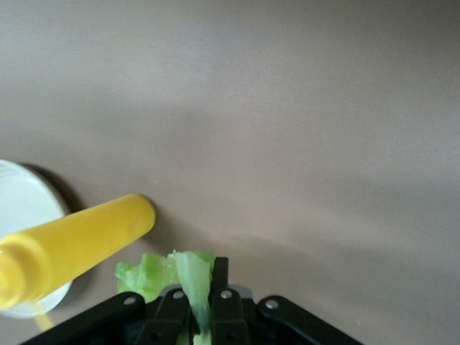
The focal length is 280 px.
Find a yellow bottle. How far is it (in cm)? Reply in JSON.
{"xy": [42, 256], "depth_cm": 17.4}
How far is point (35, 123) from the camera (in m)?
0.32
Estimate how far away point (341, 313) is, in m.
0.26
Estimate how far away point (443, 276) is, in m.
0.23
